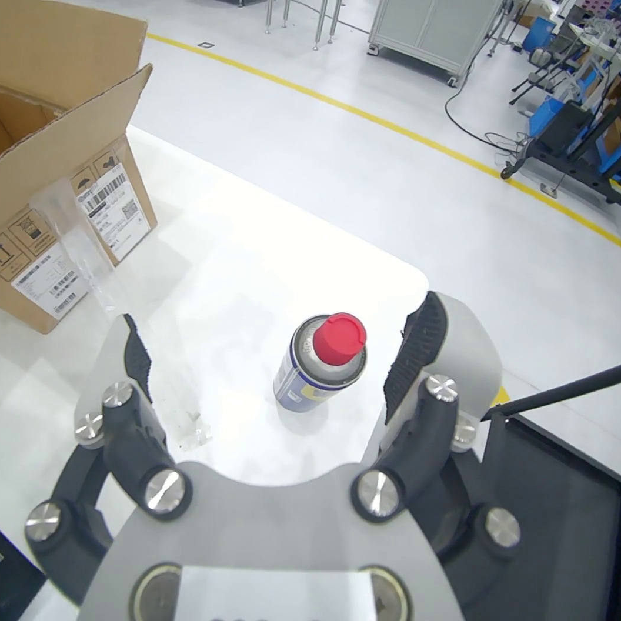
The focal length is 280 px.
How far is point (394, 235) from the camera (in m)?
1.410
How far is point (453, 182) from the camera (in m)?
1.696
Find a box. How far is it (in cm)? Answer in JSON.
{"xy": [48, 109], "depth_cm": 33.4}
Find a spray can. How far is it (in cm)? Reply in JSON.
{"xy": [325, 356], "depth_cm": 21.0}
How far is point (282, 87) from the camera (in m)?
2.040
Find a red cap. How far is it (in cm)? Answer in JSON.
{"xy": [341, 337], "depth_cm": 19.9}
